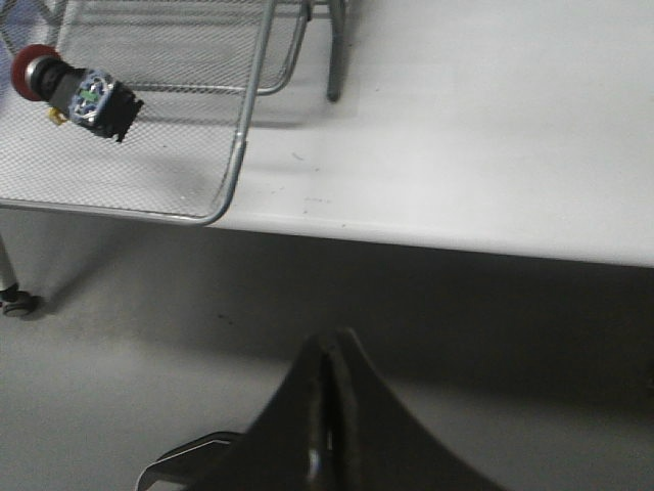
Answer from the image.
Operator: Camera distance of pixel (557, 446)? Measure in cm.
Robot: 93.1 centimetres
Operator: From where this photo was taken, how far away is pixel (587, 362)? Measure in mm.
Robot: 964 millimetres
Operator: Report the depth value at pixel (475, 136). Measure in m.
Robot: 0.381 metres
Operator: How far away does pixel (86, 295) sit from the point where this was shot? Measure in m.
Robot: 1.261 metres
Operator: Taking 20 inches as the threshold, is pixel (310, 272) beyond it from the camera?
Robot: yes
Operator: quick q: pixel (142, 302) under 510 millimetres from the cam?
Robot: no
